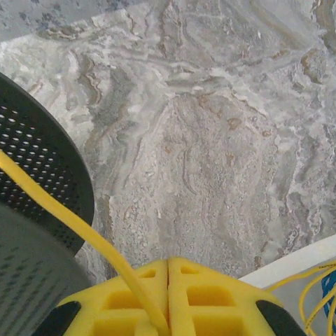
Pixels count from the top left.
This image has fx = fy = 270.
Input: What depth would a depth sensor at the camera report for the white box seen at (333, 245)? Tell me briefly.
Output: 6.0in or so.
Input: distance from the spot at pixel (297, 60) to the white box seen at (333, 245)? Tell me briefly.
Output: roughly 9.5in
Input: Which of the spot at pixel (41, 51) and the spot at pixel (183, 206) is at the greater distance from the camera? Tell me briefly.
Output: The spot at pixel (41, 51) is further away.
Input: What is the Euclidean distance between the spot at pixel (281, 253) and the spot at pixel (248, 111)? Tell me briefly.
Output: Best guess: 5.8in.
Input: depth from camera for the spot at pixel (275, 90)
Tell me briefly.
Output: I'd estimate 11.8in.
